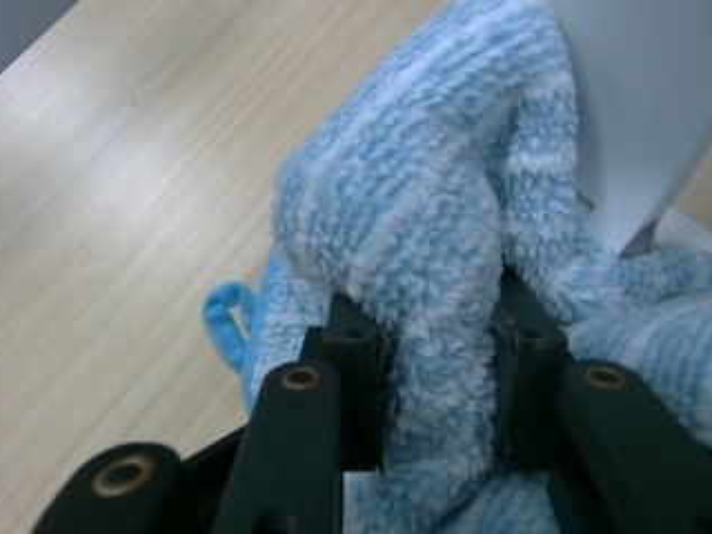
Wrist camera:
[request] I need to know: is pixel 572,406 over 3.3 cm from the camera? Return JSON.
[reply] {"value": true}
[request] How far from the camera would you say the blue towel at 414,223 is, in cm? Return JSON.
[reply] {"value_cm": 8.2}
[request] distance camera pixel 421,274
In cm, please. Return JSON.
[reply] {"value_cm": 8.3}
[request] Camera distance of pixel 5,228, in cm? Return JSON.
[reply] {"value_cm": 23.5}
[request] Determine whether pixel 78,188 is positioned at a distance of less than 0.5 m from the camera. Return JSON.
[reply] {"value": true}
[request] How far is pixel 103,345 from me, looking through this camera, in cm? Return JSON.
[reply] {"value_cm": 18.9}
